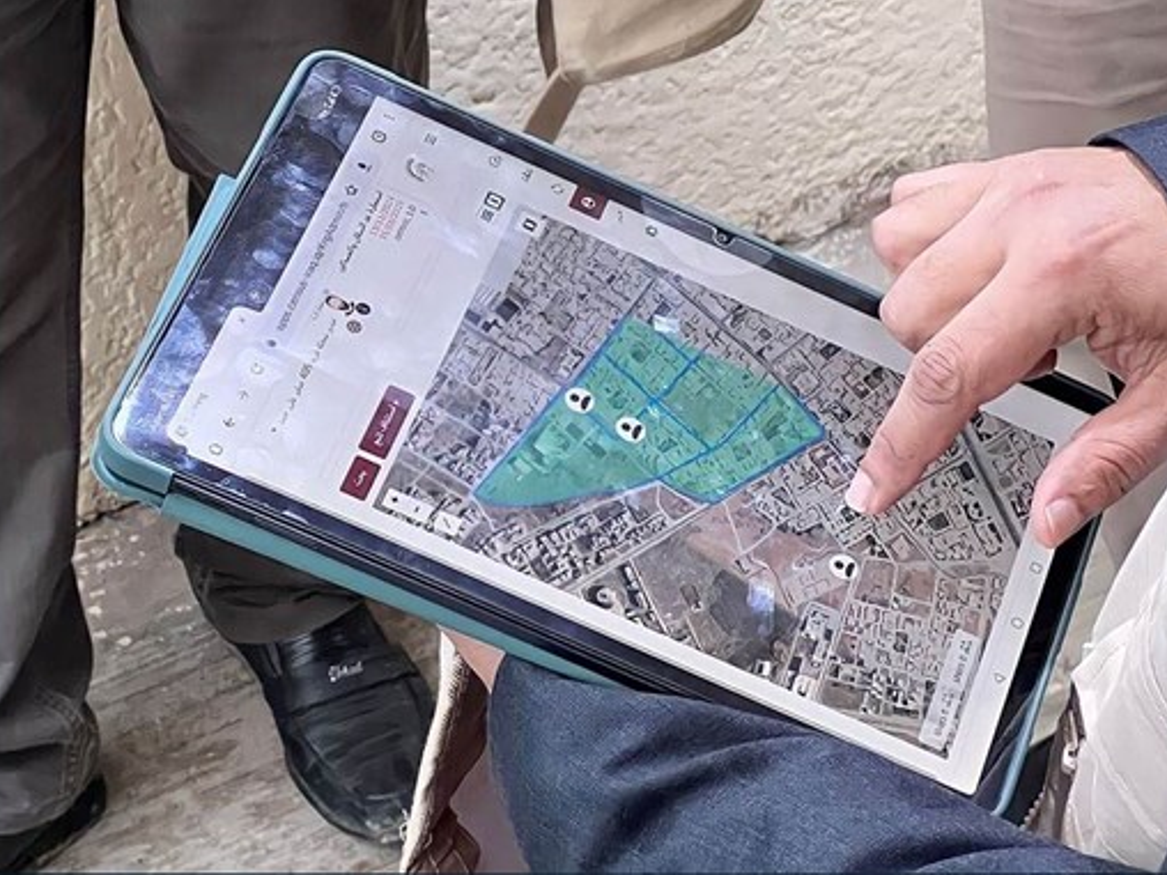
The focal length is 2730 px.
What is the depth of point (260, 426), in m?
0.736
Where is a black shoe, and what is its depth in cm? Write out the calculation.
Location: (348, 722)
Edges: (318, 630), (389, 841)
Size in pixels = √((389 - 318)² + (841 - 630)²) = 223 px
Real size ≈ 10.2 cm
Depth = focal length × real size / size in pixels = 2730 × 10.2 / 223 = 124.9 cm
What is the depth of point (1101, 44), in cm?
98.2
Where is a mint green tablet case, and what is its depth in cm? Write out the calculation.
Location: (311, 561)
Edges: (132, 361), (1007, 802)
Size in pixels = √((1007 - 132)² + (802 - 361)²) = 980 px
Real size ≈ 26.1 cm
Depth = focal length × real size / size in pixels = 2730 × 26.1 / 980 = 72.7 cm
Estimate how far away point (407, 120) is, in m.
0.793
